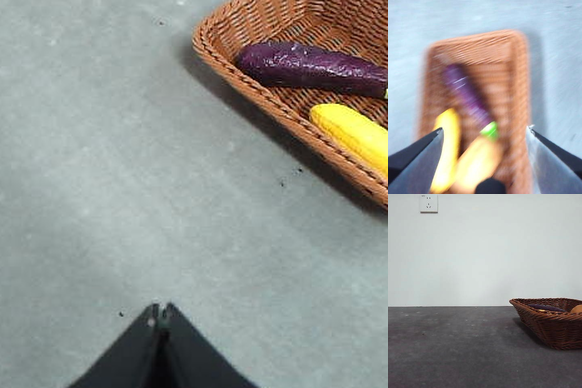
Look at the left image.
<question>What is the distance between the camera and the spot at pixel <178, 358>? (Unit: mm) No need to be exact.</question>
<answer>100 millimeters</answer>
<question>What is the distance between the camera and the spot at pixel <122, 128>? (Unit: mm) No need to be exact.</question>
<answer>574 millimeters</answer>
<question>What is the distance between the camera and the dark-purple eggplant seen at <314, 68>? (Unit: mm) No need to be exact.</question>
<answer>565 millimeters</answer>
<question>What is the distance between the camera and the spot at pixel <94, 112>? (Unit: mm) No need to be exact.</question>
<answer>585 millimeters</answer>
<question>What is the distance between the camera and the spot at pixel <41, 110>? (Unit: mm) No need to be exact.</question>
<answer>586 millimeters</answer>
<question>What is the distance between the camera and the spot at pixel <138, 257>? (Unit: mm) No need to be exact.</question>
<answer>502 millimeters</answer>
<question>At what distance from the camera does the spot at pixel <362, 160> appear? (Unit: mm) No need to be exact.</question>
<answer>486 millimeters</answer>
